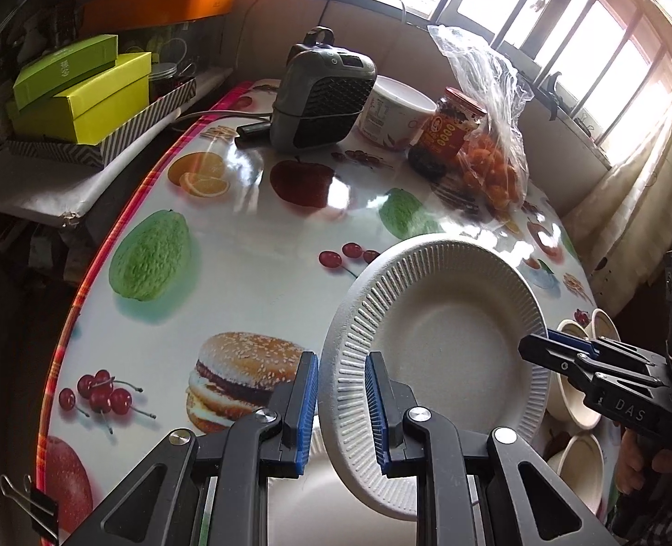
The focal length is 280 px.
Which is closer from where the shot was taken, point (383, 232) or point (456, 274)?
point (456, 274)

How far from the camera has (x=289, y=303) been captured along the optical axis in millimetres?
215

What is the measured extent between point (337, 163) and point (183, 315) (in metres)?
0.251

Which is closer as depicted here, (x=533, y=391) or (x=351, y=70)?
(x=533, y=391)

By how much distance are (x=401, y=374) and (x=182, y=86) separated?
467 mm

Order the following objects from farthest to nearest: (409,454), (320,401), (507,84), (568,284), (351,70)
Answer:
(568,284)
(507,84)
(351,70)
(320,401)
(409,454)

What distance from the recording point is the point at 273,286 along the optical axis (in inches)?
8.65

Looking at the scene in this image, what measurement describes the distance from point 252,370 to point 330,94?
270 millimetres

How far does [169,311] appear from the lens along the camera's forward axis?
182 mm

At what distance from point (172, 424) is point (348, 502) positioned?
0.128 meters

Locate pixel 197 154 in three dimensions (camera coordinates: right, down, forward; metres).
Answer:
(-0.157, -0.137, 0.276)

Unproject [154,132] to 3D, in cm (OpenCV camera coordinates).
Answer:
(-25.8, -20.5, 30.9)

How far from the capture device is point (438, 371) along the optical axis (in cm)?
14.6

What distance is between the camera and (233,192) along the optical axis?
0.853ft

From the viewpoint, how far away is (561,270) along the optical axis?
1.292 feet

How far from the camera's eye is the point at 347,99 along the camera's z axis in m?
0.275

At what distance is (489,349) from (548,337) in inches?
2.10

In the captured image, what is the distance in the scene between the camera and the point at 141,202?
0.223m

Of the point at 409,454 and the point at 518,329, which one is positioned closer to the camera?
the point at 409,454

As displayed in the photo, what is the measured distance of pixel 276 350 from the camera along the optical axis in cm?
19.3

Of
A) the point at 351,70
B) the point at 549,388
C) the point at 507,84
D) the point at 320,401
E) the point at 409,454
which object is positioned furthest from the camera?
the point at 507,84

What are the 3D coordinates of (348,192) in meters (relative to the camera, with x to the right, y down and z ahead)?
(0.014, -0.091, 0.309)

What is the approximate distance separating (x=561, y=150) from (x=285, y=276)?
0.763 m
